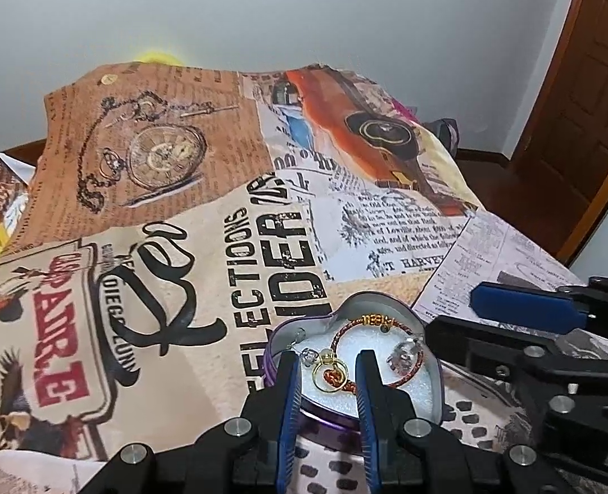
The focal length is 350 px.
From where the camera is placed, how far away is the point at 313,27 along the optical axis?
4.102ft

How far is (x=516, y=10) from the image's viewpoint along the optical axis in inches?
51.35

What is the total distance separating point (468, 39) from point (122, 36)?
1.617m

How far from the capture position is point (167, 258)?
0.955ft

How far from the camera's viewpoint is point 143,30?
1.042 meters

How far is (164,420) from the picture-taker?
0.167m

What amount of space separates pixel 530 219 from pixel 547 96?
2.668ft

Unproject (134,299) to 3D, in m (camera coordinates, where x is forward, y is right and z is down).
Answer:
(0.245, -0.134, 0.039)

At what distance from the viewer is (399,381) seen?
0.575ft

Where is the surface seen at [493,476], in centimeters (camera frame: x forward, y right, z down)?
(5.6, 4.2, 5.1)

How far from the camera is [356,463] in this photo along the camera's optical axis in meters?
0.155

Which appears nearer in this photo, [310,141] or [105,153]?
[105,153]

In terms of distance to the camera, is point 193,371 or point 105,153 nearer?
point 193,371

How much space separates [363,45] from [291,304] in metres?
1.493

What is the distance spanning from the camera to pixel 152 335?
0.724ft

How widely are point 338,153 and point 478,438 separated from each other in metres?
0.515

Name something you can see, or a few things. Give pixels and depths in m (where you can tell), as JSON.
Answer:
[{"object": "red cord bracelet", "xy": [375, 322]}, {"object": "wooden door", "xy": [606, 59]}, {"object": "purple heart-shaped tin", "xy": [434, 391], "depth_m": 0.164}, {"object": "red knot", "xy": [330, 375], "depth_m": 0.175}]

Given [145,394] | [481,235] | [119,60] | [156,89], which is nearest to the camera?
[145,394]
